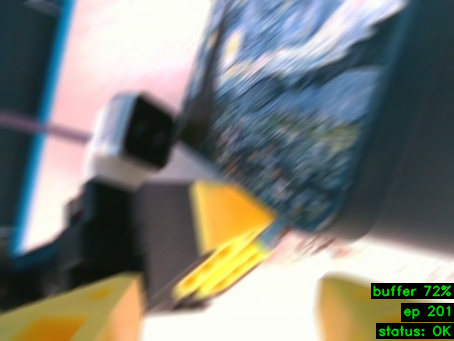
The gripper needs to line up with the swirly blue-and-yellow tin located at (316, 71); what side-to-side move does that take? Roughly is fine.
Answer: right: 3 cm
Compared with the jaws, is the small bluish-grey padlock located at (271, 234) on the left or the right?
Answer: right
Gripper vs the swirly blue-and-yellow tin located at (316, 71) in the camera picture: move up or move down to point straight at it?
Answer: up
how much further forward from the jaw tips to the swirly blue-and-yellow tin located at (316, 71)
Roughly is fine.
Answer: 5 cm
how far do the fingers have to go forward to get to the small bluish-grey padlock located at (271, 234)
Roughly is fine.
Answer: 7 cm
